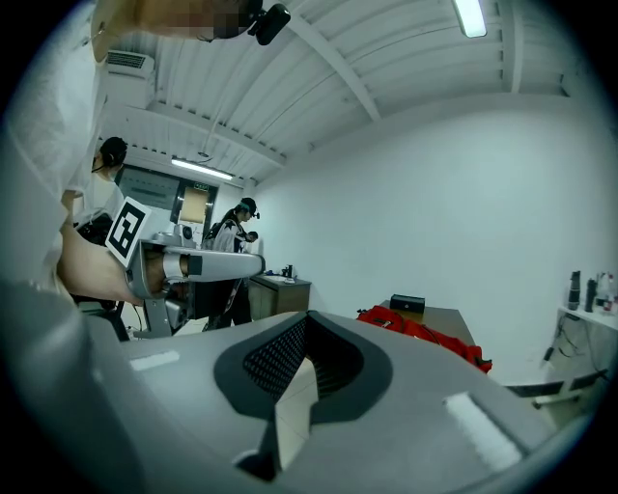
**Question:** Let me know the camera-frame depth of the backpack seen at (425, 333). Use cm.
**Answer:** 37.5

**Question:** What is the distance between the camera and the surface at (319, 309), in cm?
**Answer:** 166.9

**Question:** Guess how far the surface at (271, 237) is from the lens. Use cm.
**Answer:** 267.0

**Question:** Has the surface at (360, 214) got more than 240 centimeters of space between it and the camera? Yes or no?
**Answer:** no

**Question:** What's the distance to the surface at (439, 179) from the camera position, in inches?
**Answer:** 36.5

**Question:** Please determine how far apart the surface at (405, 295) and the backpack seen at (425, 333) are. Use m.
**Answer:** 0.788

